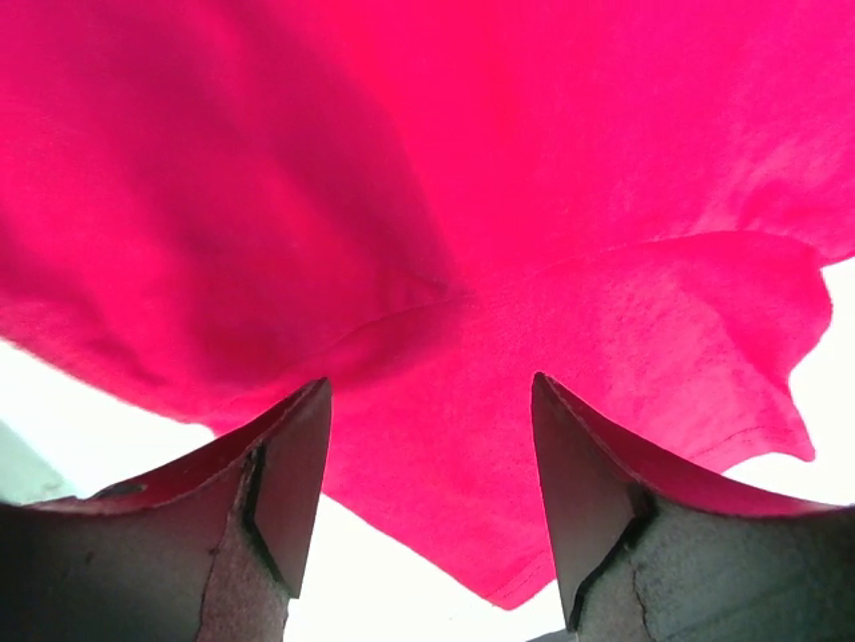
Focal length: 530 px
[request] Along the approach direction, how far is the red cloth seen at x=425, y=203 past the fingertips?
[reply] Looks like 34 millimeters.
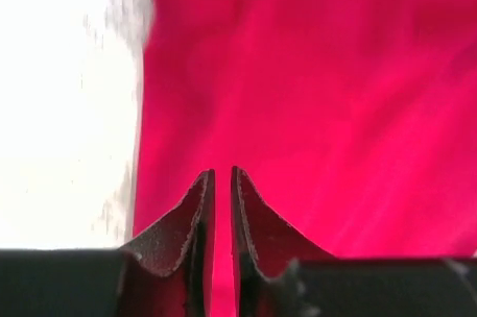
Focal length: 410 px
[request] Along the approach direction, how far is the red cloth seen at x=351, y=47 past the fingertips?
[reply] Looks like 51 millimeters.
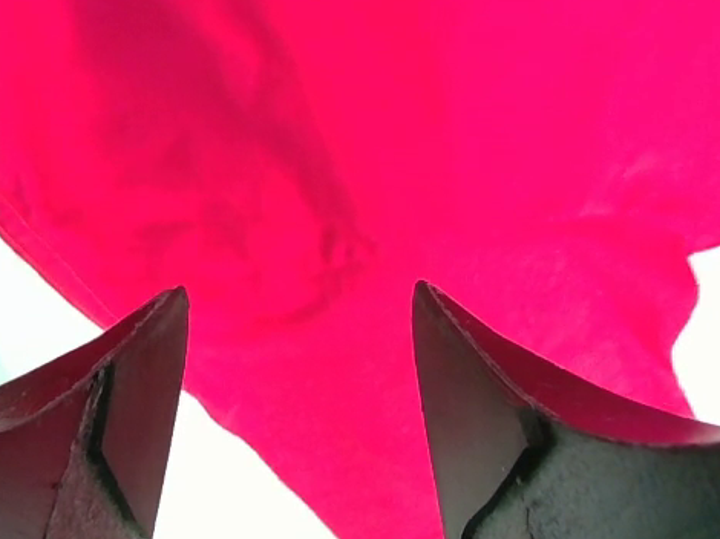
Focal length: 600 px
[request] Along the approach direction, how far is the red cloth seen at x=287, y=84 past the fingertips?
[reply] Looks like 69 millimeters.
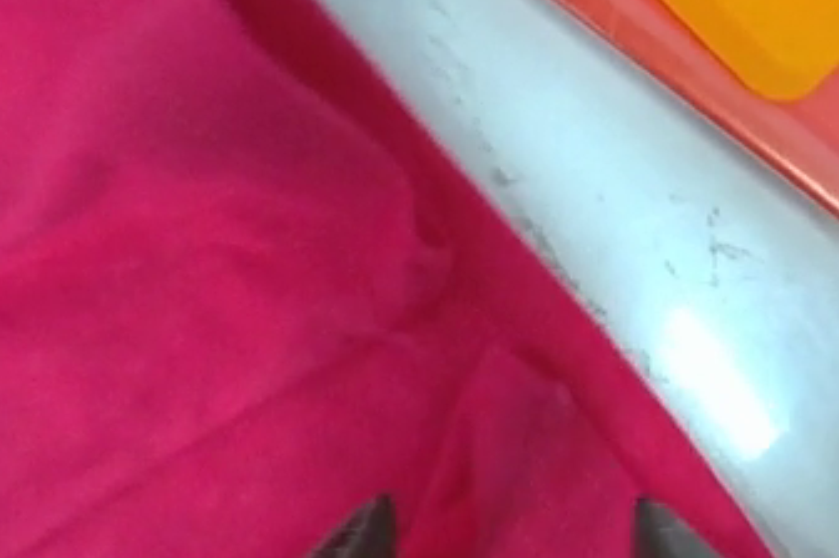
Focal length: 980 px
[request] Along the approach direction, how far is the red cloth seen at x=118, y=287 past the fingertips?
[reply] Looks like 40 millimeters.
